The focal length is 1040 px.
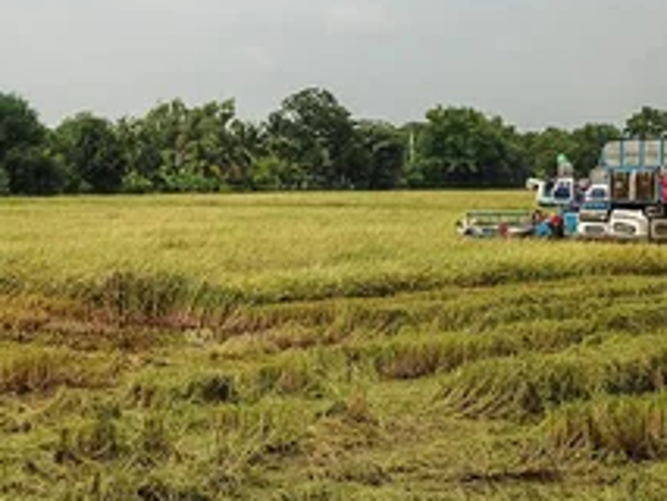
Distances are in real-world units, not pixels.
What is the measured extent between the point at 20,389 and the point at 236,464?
9.59ft

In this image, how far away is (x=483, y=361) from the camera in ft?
32.9

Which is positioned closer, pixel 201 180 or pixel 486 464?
pixel 486 464

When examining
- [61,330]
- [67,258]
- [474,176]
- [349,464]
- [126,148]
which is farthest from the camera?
[474,176]

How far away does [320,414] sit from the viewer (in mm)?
8360

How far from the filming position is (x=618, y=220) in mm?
21528

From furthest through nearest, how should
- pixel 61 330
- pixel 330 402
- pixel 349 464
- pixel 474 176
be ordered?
pixel 474 176 → pixel 61 330 → pixel 330 402 → pixel 349 464

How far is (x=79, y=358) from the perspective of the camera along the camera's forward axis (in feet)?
32.4

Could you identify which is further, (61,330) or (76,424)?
(61,330)

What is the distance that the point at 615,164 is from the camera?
926 inches

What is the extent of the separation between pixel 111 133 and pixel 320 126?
51.0ft

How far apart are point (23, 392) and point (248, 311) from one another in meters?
4.09

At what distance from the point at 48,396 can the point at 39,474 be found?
2.23m

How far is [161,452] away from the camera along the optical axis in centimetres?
711

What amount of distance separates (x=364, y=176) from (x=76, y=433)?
5929 centimetres

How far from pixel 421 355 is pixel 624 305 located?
431cm

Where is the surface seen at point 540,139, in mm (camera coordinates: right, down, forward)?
(13446, -7542, 75020)

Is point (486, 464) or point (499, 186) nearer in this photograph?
point (486, 464)

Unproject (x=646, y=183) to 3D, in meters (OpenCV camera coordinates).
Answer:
(5.87, -1.32, 21.98)

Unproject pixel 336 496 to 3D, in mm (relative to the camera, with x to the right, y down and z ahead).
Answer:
(-3, 1467, 6385)

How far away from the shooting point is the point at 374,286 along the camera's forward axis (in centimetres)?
1425

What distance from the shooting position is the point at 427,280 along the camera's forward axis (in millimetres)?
14983

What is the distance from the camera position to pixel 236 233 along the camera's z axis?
19469mm
